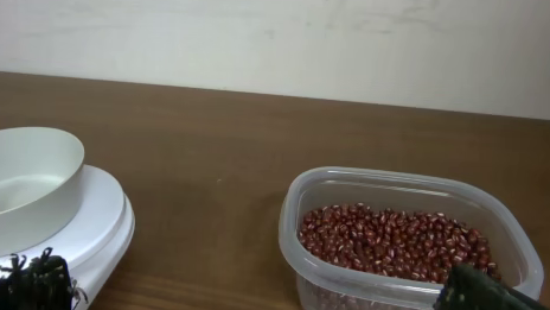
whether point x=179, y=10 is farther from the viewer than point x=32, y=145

yes

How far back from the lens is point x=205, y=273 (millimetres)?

Close to 312 millimeters.

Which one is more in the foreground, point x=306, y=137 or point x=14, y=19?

Point x=306, y=137, by the look of it.

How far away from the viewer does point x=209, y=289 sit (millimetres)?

About 300 millimeters from the camera.

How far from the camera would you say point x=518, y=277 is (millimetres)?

I'd say 246 millimeters.

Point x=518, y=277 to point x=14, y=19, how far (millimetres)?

Estimated: 757 millimeters.

